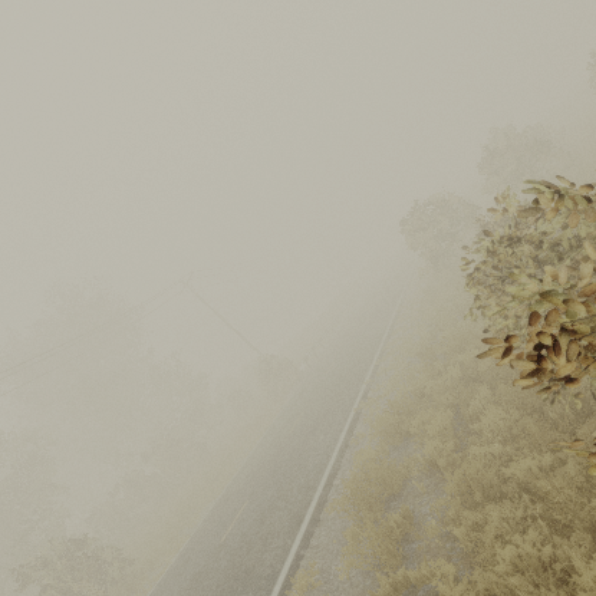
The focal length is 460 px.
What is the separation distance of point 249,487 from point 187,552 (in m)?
2.76

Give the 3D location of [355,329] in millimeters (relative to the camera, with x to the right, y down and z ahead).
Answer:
(3442, 2148, 28614)

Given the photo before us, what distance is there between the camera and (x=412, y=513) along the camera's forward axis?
7.00 m

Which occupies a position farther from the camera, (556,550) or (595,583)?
(556,550)

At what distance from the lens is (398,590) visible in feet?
18.2

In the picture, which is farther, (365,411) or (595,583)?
(365,411)

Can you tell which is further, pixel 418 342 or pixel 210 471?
pixel 210 471

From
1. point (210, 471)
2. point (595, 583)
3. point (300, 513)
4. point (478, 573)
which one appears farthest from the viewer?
point (210, 471)

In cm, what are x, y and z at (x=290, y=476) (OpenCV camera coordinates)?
(-22, 504, 1235)

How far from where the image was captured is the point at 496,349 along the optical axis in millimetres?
2581

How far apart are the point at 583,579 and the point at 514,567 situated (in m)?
1.08

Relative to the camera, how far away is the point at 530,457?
573 cm

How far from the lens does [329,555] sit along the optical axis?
762 cm

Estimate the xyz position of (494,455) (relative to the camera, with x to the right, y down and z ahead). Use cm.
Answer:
(300, 246, 702)

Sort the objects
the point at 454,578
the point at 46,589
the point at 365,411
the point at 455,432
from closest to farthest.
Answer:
1. the point at 454,578
2. the point at 455,432
3. the point at 365,411
4. the point at 46,589

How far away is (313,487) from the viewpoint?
1051 cm

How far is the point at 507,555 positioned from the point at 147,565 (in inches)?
607

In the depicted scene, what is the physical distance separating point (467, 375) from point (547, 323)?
7.92m

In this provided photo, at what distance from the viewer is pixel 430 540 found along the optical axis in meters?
6.12

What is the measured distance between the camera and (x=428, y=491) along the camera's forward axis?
23.8 ft

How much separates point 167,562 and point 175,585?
4113 mm
